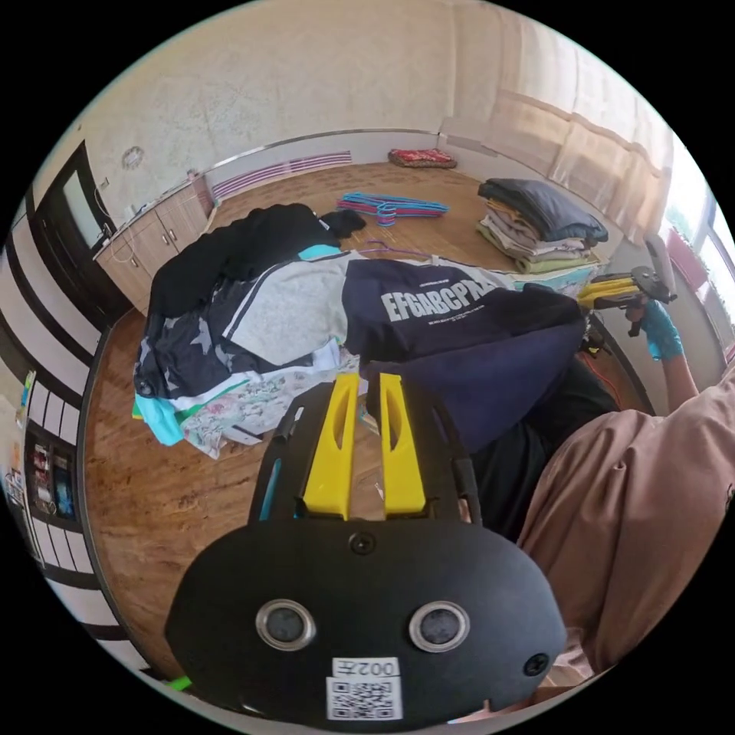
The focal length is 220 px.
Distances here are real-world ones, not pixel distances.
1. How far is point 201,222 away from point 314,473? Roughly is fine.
206 cm
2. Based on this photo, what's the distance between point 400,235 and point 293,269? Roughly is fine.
46 cm
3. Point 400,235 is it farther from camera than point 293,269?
yes
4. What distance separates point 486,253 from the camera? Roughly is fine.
62 cm
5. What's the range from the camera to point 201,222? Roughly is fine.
117 cm
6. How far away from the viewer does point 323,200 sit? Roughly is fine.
95 cm
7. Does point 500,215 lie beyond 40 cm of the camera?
yes
